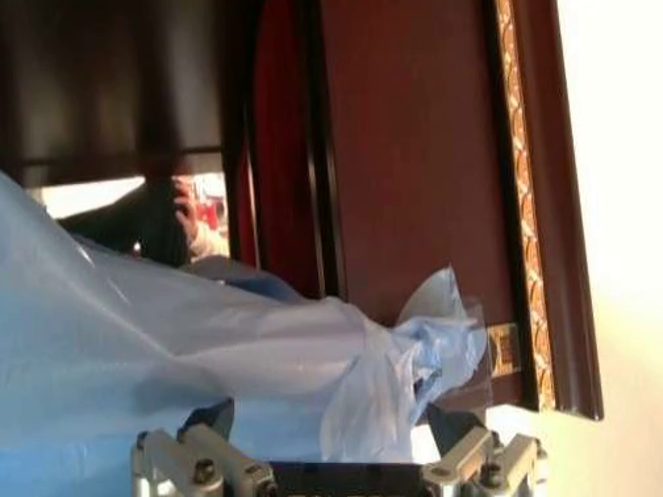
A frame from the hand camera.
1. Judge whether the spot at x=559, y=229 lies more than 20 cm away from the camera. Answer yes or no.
Yes.
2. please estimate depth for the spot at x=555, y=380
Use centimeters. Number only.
29.2
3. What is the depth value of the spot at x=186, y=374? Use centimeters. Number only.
19.3
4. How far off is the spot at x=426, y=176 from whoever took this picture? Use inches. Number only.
12.1
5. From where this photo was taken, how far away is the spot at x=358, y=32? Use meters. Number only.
0.306
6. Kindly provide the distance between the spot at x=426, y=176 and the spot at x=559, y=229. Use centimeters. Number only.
9.3
